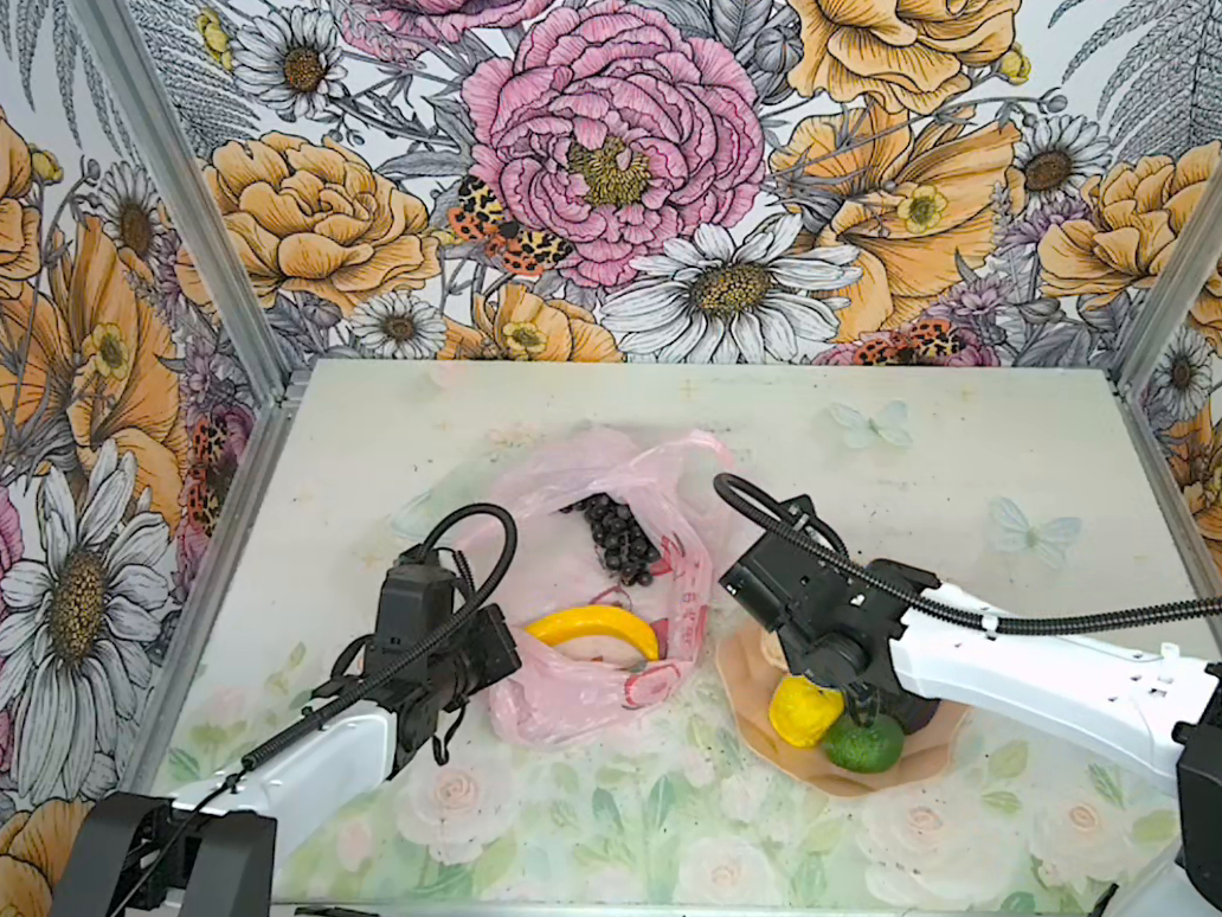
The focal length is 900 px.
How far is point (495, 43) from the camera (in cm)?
93.0
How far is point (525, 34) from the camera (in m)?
0.93
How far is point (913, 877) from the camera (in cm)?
82.8
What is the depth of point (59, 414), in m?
0.84
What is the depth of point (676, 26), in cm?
92.1
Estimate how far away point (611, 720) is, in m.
0.92
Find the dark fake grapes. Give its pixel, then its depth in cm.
(628, 550), 102.0 cm
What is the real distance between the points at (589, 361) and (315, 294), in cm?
37.1
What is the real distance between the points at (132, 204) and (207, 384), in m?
0.24
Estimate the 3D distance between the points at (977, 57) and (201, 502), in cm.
102.8
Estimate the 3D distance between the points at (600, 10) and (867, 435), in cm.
60.6
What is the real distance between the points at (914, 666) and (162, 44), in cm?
94.6
